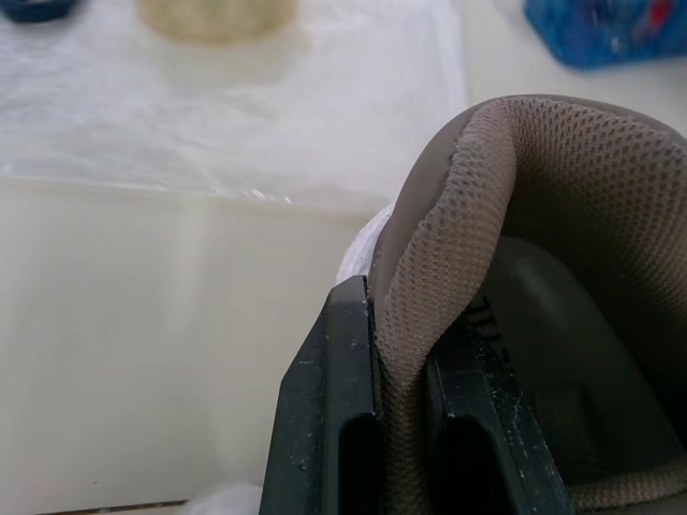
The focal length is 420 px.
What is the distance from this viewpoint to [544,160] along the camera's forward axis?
76 mm

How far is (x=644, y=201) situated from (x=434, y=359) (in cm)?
4.3

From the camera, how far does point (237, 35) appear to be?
0.815ft

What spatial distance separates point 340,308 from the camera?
0.231 feet

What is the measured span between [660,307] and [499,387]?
1.62 inches

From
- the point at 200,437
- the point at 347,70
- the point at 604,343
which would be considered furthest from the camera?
the point at 347,70

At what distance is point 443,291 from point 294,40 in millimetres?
237

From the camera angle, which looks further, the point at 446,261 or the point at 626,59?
the point at 626,59

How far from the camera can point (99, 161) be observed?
0.648ft

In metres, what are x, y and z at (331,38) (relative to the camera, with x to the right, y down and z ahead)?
(-0.009, -0.131, 0.256)

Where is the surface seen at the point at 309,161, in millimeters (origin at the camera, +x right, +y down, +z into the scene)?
(-17, -45, 207)

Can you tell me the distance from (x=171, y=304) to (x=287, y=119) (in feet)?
0.37

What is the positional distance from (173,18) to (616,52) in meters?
0.27

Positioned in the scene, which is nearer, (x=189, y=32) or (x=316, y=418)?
(x=316, y=418)

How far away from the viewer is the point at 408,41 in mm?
258

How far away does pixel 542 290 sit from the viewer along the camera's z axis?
0.329 ft

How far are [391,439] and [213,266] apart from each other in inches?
5.17

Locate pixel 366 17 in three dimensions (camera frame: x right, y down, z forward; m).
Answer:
(0.014, -0.151, 0.268)

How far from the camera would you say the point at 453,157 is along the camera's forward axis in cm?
6.2

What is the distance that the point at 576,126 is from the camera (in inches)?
2.80

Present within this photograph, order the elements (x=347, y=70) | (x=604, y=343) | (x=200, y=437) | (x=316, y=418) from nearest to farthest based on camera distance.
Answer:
1. (x=316, y=418)
2. (x=604, y=343)
3. (x=200, y=437)
4. (x=347, y=70)

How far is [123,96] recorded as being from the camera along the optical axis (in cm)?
22.1
